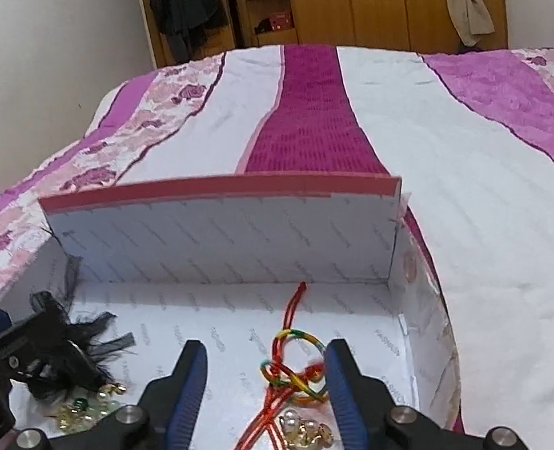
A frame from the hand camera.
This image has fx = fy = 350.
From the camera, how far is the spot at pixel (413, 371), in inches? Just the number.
6.6

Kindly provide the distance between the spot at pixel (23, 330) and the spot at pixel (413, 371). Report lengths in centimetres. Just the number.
19.9

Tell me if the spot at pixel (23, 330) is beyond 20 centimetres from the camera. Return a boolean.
False

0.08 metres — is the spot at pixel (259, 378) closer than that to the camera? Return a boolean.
False

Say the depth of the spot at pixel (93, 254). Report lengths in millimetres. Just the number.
260

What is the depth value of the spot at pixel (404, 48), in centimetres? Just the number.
213.5

